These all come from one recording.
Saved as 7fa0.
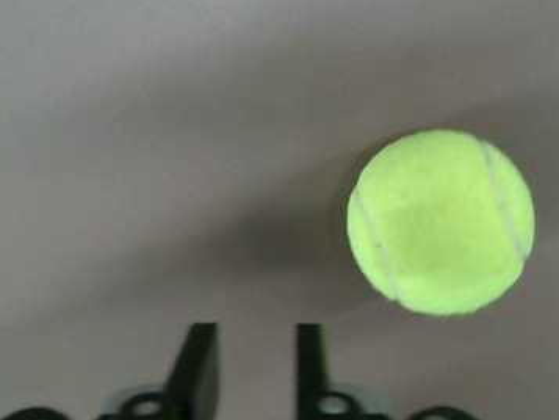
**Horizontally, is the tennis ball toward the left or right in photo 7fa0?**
right

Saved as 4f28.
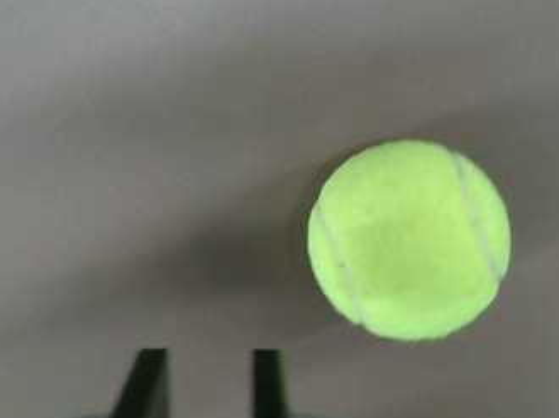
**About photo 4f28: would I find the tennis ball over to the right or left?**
right

